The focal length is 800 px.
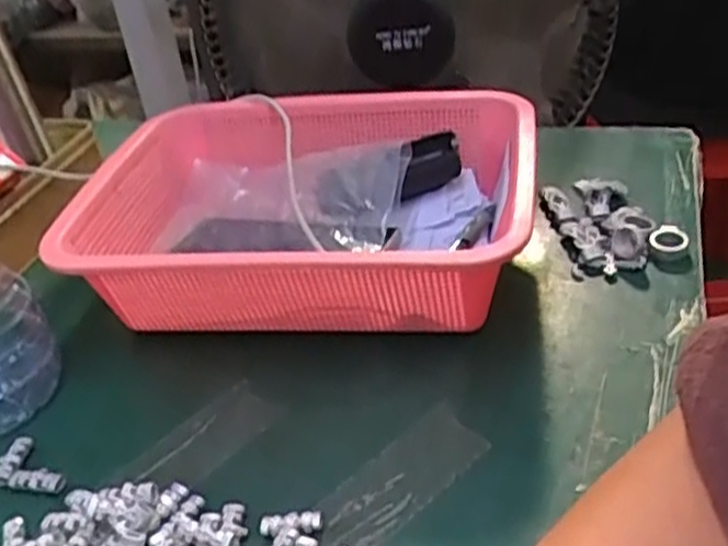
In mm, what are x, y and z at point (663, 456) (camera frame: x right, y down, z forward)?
(118, 72, 310)

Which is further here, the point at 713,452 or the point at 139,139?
the point at 139,139

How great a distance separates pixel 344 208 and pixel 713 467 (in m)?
0.319

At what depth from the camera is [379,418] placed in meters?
0.452

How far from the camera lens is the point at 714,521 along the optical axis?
0.285 m

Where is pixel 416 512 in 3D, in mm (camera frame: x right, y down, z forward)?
(26, 119, 400)

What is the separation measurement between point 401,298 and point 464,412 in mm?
75

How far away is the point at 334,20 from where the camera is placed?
696mm

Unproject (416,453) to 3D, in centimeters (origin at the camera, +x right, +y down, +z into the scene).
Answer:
(2.8, 9.7, 43.0)

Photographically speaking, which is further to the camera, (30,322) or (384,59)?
(384,59)

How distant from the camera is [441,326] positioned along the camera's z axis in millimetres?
490

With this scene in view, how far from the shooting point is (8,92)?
63.2 cm

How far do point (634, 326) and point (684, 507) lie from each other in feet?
0.681

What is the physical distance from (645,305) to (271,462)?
0.252 meters

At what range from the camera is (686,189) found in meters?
0.608

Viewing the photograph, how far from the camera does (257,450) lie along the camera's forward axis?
452 millimetres

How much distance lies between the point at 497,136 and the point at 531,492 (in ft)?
0.831

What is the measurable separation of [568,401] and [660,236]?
16.5cm

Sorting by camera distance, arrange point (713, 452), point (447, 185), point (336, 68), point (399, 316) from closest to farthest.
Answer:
point (713, 452) → point (399, 316) → point (447, 185) → point (336, 68)

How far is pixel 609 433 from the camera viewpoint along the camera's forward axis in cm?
42.5

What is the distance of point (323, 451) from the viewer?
443 mm

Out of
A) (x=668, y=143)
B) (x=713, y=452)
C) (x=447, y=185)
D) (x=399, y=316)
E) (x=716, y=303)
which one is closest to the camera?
(x=713, y=452)

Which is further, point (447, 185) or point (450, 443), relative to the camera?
point (447, 185)
